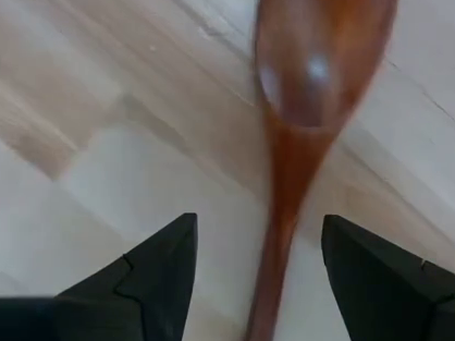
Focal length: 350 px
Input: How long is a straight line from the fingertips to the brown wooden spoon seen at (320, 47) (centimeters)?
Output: Around 6.1 cm.
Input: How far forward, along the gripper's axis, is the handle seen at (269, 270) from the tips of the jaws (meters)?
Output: Around 0.015 m.
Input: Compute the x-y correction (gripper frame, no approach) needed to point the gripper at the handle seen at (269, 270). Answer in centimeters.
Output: 0.5 cm right and 2.6 cm down.
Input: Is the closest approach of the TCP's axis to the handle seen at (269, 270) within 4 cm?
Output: Yes.
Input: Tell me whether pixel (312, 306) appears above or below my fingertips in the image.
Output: Below.
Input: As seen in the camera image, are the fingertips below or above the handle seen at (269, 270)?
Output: Above.
